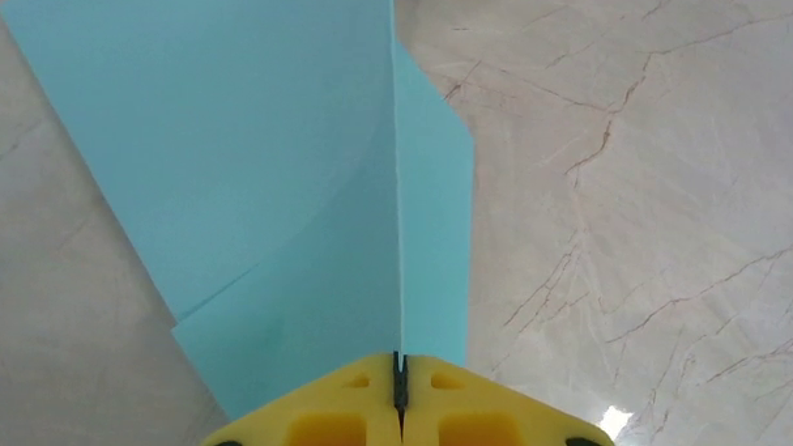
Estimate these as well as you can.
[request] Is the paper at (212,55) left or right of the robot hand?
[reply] left
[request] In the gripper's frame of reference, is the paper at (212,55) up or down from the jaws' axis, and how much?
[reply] up: 43 millimeters
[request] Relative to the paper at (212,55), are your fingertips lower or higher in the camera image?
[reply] lower
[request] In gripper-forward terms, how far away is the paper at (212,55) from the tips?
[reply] roughly 82 millimeters
